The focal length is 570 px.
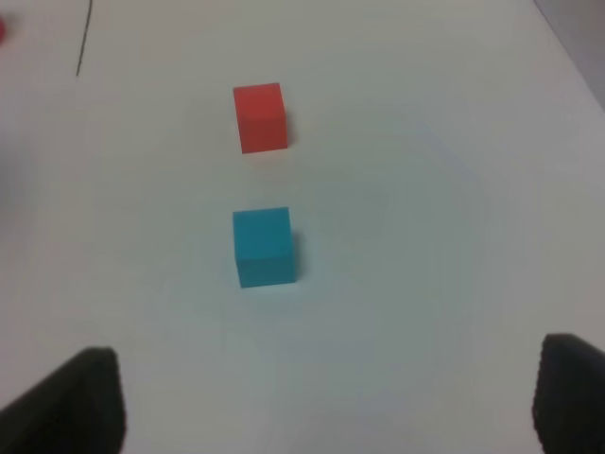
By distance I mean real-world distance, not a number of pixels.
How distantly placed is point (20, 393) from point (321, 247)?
232 mm

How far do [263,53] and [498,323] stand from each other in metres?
0.368

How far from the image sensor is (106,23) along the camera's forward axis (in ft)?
2.100

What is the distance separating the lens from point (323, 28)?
63.9 cm

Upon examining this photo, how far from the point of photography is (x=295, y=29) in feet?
2.090

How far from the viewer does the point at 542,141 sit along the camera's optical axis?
0.531 m

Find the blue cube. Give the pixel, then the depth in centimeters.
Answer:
[263, 246], 39.7 centimeters

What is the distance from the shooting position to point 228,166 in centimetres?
50.8

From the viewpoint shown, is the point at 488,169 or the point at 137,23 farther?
the point at 137,23

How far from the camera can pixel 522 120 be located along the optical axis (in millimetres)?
549

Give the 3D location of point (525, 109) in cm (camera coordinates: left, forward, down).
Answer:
(-21.2, 55.8, -11.4)

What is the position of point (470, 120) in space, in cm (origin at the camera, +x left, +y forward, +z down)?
(-15.7, 54.8, -10.2)

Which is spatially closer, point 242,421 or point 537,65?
point 242,421

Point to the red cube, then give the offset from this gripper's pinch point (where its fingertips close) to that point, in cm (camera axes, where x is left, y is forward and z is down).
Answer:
(260, 115), offset (3.9, 36.2, -12.4)

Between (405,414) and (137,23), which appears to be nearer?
(405,414)

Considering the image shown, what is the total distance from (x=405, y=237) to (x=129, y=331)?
0.724ft

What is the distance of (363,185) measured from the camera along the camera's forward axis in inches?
19.52

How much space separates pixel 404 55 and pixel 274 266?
31.8 centimetres

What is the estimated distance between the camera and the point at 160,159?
20.18 inches
